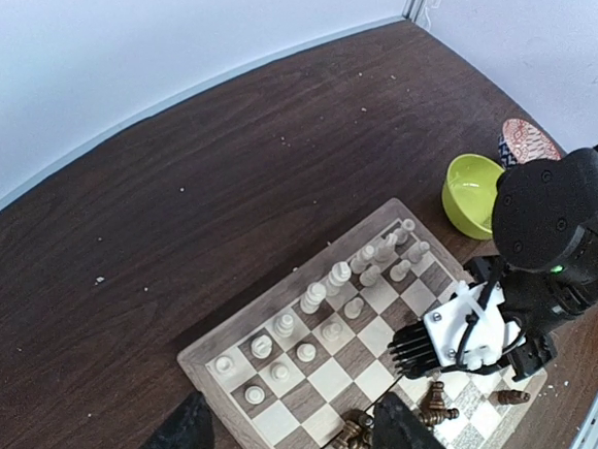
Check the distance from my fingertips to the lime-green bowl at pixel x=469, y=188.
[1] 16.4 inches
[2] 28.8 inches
1
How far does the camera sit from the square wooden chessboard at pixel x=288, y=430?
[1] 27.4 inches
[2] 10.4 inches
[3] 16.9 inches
2
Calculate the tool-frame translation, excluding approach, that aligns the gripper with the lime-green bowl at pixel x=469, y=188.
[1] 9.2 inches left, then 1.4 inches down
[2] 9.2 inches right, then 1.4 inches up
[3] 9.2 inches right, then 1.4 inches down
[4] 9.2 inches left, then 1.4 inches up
3
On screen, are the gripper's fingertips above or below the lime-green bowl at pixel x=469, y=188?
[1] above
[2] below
2
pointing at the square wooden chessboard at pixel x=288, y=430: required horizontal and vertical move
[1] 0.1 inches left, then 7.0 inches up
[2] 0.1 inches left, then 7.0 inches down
2
